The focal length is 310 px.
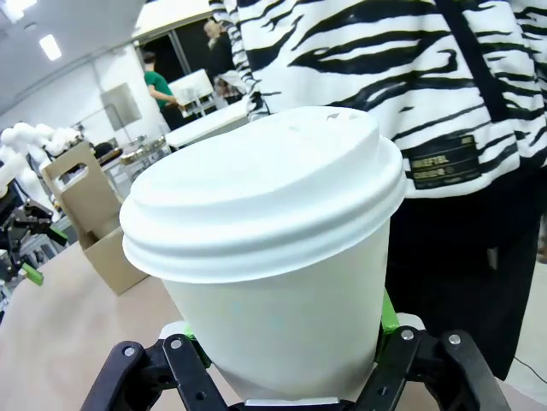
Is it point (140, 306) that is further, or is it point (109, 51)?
point (109, 51)

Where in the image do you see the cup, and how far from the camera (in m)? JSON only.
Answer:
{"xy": [273, 257], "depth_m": 0.061}

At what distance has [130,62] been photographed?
16.913ft

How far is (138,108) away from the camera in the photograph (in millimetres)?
5443

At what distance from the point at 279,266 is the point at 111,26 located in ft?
17.265

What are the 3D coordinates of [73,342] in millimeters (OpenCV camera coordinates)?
(-291, 189, 358)

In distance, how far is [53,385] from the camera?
28.8cm

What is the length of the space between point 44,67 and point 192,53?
2.941 metres

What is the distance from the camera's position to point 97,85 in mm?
4912

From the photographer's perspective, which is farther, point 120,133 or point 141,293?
point 120,133

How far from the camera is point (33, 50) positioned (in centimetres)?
272.7

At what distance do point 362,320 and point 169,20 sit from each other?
21.367 ft

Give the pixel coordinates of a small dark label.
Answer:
(443, 161)

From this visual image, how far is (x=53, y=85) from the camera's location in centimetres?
442.9

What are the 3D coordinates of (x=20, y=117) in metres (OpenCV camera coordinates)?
(-4.692, -1.755, 4.211)

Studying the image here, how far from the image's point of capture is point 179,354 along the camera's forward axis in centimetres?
9.0

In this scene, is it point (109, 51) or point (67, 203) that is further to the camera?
point (109, 51)

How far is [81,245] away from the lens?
0.421m

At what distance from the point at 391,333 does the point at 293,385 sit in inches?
1.56
